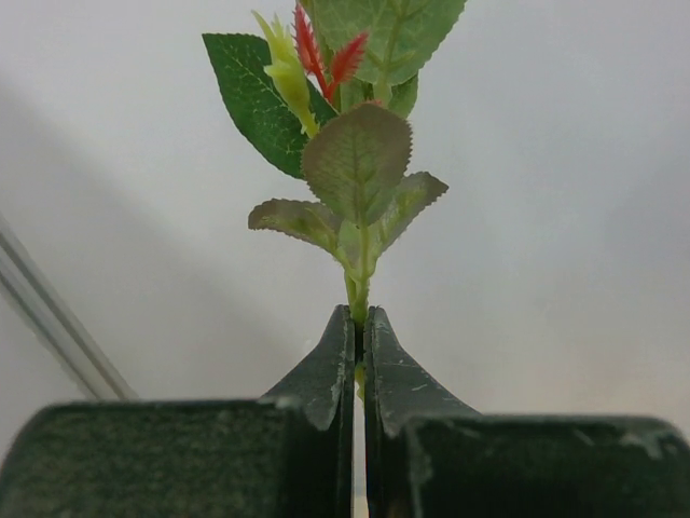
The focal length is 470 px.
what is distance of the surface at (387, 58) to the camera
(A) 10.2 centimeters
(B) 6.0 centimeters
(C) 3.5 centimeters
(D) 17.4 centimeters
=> (A) 10.2 centimeters
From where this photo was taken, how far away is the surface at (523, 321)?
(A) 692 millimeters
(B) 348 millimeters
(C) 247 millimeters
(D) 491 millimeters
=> (D) 491 millimeters
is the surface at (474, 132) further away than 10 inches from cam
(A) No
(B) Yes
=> (B) Yes
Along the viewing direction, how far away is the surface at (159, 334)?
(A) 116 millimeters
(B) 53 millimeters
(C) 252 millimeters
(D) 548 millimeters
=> (D) 548 millimeters
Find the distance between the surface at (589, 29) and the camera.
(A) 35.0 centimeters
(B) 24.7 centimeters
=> (A) 35.0 centimeters
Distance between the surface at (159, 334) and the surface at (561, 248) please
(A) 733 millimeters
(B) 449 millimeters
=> (B) 449 millimeters
